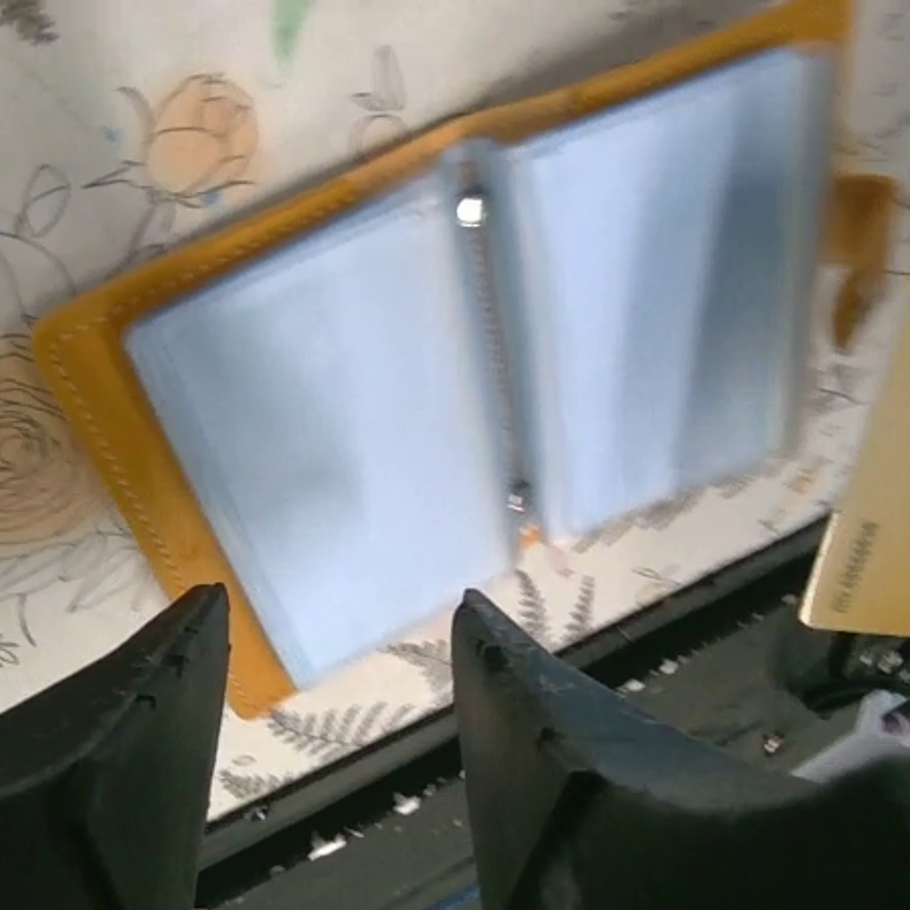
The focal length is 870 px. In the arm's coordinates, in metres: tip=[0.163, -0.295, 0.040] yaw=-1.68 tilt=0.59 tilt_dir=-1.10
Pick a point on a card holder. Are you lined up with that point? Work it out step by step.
Card holder: at (298, 383)
Where the gripper would land: (279, 538)
Gap right in the image ≈ 0.005 m
Gap up in the image ≈ 0.031 m
Image right, in the arm's axes = (cos(yaw), sin(yaw)) = (cos(-1.68), sin(-1.68)) = (-0.109, -0.994)
Image up, in the arm's axes = (-sin(yaw), cos(yaw)) = (0.994, -0.109)
Move = gap right * image right + gap up * image up = 0.005 * (-0.109, -0.994) + 0.031 * (0.994, -0.109) = (0.030, -0.008) m
Goal = tip + move = (0.163, -0.295) + (0.030, -0.008) = (0.193, -0.303) m
Distance to move = sqrt(0.030^2 + (-0.008)^2) = 0.031 m
Lined up (within 0.02 m)? 0.031 >= 0.02, so no
